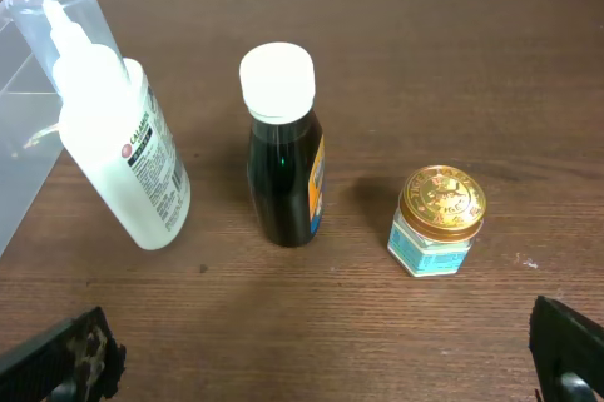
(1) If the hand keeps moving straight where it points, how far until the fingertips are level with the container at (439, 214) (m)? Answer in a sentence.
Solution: The remaining forward travel before the fingers are even with the container at (439, 214) is 0.092 meters.
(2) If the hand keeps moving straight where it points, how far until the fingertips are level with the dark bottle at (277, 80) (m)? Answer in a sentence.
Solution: The remaining forward travel before the fingers are even with the dark bottle at (277, 80) is 0.091 meters.
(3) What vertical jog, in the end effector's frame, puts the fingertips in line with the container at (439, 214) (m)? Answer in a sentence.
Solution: In the gripper's frame, the vertical correction needed to align with the container at (439, 214) is 0.021 meters down.
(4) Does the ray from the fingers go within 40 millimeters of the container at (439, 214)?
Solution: nope
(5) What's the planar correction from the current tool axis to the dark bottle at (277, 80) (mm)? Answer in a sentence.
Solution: The in-plane displacement from the gripper axis to the dark bottle at (277, 80) amounts to 11 millimeters to the left and 40 millimeters up.
